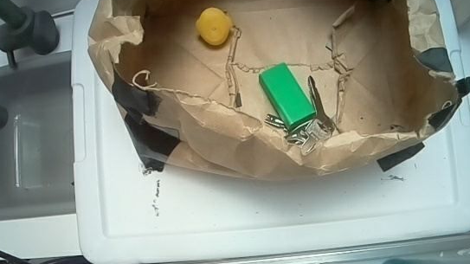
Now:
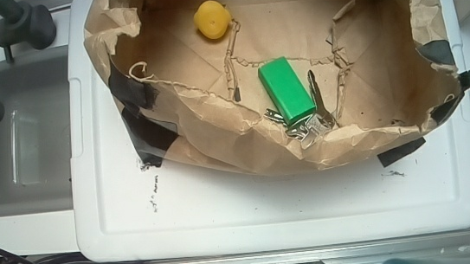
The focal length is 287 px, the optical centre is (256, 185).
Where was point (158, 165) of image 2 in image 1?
[160, 170]
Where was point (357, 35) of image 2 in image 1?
[357, 41]
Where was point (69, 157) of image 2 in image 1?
[72, 162]
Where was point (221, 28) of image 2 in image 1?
[222, 35]
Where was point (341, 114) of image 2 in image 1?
[341, 119]
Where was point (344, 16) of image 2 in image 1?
[343, 23]
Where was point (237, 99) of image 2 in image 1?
[238, 105]
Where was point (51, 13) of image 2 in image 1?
[54, 19]
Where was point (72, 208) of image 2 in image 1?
[74, 212]
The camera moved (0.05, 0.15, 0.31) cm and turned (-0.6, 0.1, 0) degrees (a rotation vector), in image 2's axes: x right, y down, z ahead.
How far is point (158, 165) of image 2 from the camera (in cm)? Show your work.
In image 1: (160, 170)
Lens distortion: small
With the camera's turn undone = (160, 170) rotated by (0.6, -0.1, 0) degrees = (159, 167)
Disparity in y = 167 - 165 = 2 px, too small to triangulate
Estimated depth ≈ 28.3 cm
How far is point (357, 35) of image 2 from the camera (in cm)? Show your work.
In image 1: (357, 41)
Lens distortion: too large to triangulate
Estimated depth ≈ 27.8 cm
